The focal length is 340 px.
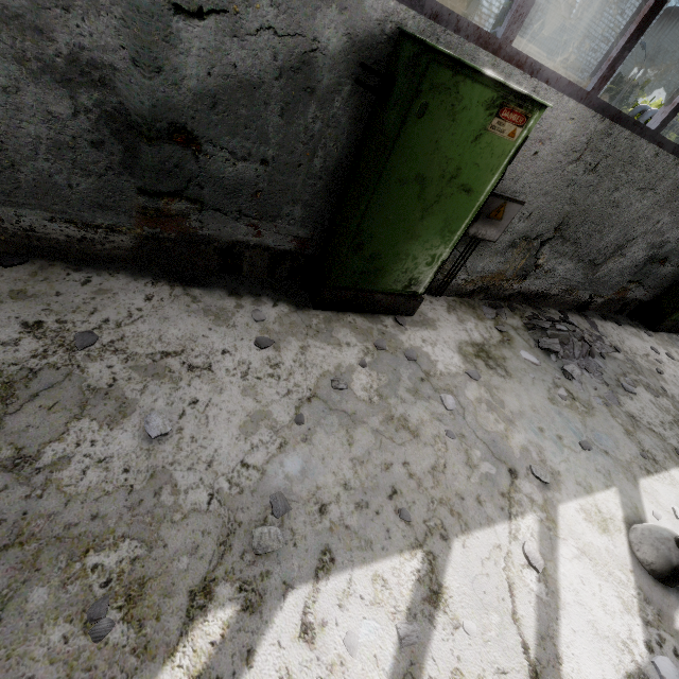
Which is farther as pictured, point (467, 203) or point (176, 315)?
point (467, 203)

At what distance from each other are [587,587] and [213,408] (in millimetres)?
3324

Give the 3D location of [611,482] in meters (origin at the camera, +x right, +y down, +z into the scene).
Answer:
(2.95, 1.55, 3.68)

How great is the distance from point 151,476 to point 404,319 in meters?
3.19

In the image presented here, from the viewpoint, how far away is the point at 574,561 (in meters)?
2.86

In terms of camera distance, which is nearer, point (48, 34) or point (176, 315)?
point (48, 34)

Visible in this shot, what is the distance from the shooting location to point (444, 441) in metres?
3.25

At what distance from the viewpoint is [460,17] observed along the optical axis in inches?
105

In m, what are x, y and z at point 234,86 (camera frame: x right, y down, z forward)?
(-0.79, -1.91, 2.56)

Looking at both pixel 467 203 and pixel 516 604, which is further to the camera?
pixel 467 203

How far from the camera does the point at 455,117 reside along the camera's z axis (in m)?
2.72

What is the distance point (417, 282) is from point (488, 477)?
222 centimetres

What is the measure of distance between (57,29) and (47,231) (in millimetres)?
1526

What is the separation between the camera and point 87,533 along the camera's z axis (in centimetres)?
190

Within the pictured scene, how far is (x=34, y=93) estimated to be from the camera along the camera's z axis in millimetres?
2287

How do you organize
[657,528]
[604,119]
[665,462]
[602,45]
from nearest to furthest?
[657,528] < [604,119] < [665,462] < [602,45]

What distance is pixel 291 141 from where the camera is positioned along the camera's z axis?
2.96 meters

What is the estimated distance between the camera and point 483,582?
8.13ft

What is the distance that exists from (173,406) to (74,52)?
95.9 inches

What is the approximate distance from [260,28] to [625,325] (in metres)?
8.23

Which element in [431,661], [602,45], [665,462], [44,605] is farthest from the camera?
[602,45]

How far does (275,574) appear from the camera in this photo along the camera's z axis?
2076 millimetres

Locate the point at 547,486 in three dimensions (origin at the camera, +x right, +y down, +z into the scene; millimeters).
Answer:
(2040, 1438, 3322)
